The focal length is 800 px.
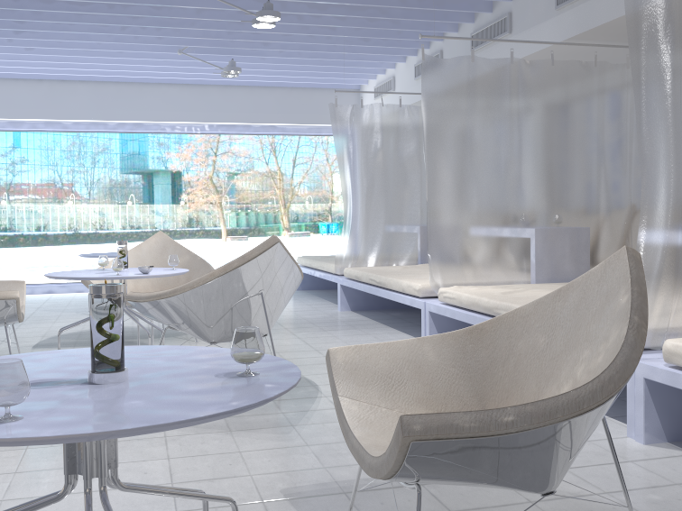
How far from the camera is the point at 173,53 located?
8.09 m

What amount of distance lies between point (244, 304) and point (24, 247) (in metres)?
7.78

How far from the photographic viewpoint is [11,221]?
10.8m

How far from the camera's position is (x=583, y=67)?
17.3ft

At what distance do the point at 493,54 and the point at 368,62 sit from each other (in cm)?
250

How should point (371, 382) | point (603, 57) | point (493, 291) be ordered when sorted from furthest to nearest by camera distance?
point (603, 57) → point (493, 291) → point (371, 382)

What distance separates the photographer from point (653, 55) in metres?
2.90

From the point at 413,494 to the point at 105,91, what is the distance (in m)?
7.93

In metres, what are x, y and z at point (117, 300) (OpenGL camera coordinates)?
(-0.42, -0.09, -1.52)

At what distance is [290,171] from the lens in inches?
460

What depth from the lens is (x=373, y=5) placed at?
240 inches

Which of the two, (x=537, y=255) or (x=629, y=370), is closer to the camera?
(x=629, y=370)

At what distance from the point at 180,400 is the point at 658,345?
7.00ft

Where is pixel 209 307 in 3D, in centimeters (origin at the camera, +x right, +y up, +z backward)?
(-64, -26, -395)

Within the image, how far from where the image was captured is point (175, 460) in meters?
2.82

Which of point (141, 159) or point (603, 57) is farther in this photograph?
point (141, 159)

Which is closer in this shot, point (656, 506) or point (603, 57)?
point (656, 506)

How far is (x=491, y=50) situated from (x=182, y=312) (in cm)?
366

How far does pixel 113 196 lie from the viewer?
1109 cm

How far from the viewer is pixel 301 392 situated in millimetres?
3868

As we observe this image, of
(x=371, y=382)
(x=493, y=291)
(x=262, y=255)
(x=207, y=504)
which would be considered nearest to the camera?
(x=207, y=504)

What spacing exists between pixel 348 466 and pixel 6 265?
364 inches

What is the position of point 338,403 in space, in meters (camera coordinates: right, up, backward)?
(-0.01, -0.39, -2.14)
